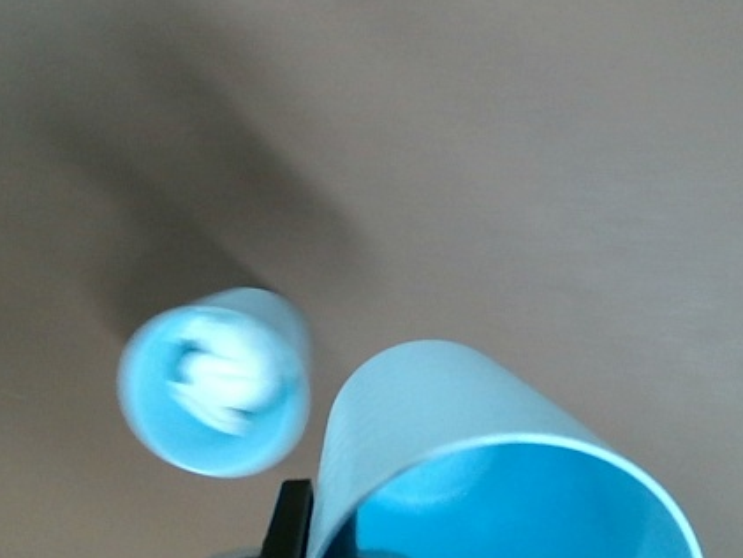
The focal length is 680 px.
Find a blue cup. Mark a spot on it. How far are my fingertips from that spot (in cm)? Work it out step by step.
Where the fingertips would meet: at (318, 514), depth ≈ 16.4 cm
Blue cup: at (212, 379), depth ≈ 30.6 cm
Forward = object depth - fingertip depth = 30.6 - 16.4 = 14.2 cm
Right of the fingertips ≈ -5.7 cm
Down from the fingertips ≈ -0.9 cm
Straight-line distance = sqrt(forward^2 + right^2 + down^2) = sqrt(14.2^2 + (-5.7)^2 + (-0.9)^2) = 15.3 cm
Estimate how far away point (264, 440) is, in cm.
29.6
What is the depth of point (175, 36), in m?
0.34
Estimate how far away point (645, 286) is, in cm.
34.8
